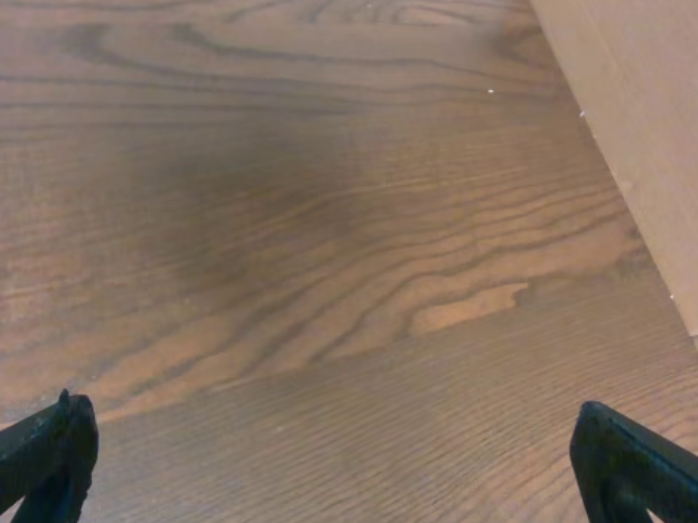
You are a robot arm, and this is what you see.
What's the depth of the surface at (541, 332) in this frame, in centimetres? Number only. 40.0
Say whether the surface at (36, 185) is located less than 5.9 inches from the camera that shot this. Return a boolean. False
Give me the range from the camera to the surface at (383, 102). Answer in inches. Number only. 16.8
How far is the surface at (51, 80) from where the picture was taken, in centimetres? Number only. 33.1
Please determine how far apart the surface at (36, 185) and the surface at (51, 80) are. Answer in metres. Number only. 0.084
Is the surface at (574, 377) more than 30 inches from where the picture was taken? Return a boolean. False
